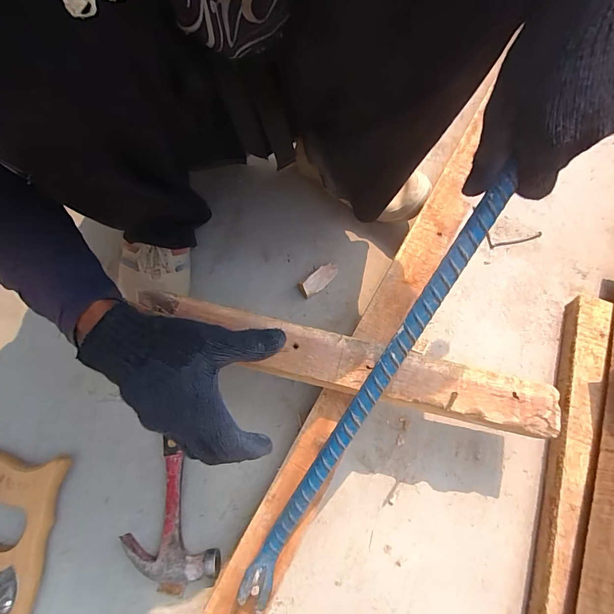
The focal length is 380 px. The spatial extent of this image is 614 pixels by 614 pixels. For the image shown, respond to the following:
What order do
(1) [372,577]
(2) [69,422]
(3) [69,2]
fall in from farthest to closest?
(2) [69,422] → (1) [372,577] → (3) [69,2]

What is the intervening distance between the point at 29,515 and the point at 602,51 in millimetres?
623

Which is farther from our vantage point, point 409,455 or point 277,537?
point 409,455

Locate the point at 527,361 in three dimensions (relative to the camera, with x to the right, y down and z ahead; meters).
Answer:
(0.291, 0.071, 0.500)

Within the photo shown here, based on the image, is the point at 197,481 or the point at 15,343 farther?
the point at 15,343

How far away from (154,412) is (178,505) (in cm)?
17.6

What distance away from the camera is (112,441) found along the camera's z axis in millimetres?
454

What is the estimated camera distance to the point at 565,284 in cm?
55.0

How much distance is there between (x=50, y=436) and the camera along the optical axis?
456mm

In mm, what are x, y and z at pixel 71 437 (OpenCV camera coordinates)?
(-281, 156, 454)

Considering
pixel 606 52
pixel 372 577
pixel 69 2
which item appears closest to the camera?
pixel 69 2

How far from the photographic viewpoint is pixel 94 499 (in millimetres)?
426

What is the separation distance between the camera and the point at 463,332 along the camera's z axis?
517 millimetres

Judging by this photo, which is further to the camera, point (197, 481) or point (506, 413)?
point (197, 481)

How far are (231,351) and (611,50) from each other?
0.32m

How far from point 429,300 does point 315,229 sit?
0.31 meters

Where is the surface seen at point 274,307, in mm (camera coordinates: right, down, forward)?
(-44, 1, 523)

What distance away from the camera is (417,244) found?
1.592ft

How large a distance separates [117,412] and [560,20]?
0.55 m

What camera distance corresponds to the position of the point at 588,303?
1.627ft

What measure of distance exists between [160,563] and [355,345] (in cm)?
30.0

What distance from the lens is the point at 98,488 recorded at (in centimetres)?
43.2

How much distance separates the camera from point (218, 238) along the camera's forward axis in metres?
0.56
